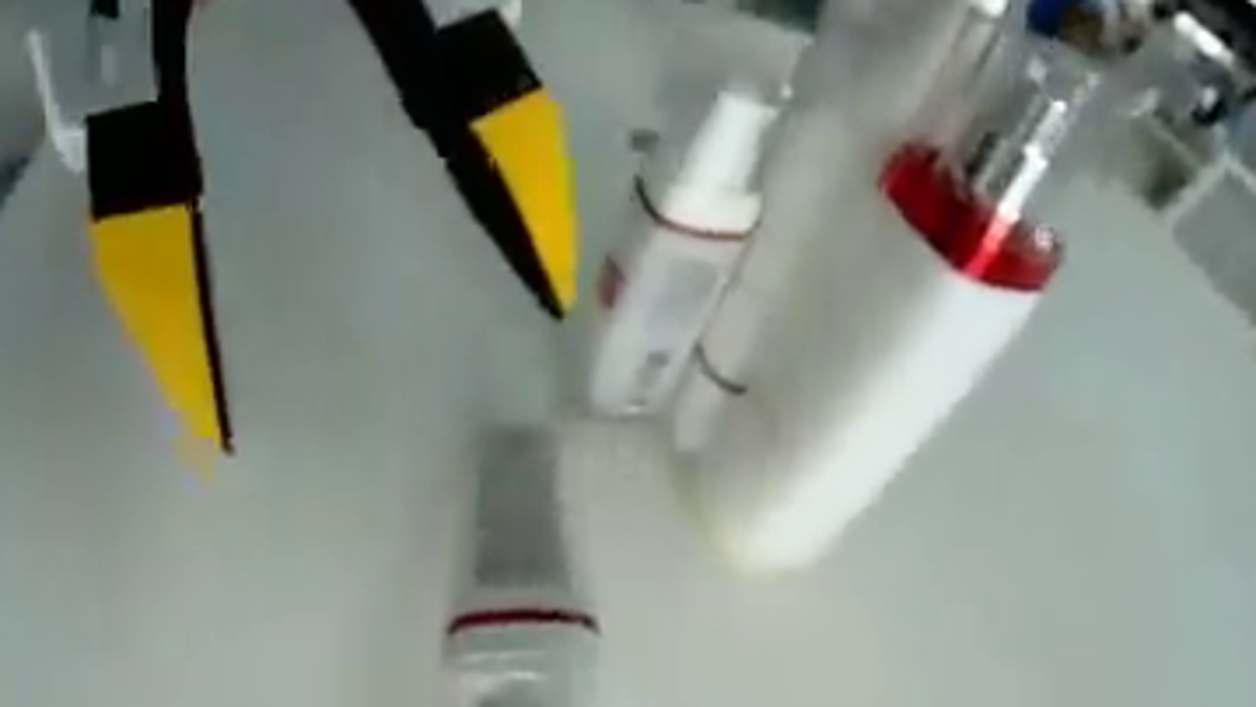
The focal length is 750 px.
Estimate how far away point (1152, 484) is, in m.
0.314
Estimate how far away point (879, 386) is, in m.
0.155
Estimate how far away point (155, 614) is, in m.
0.165
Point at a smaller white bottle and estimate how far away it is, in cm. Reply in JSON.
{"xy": [697, 204], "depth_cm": 17.6}
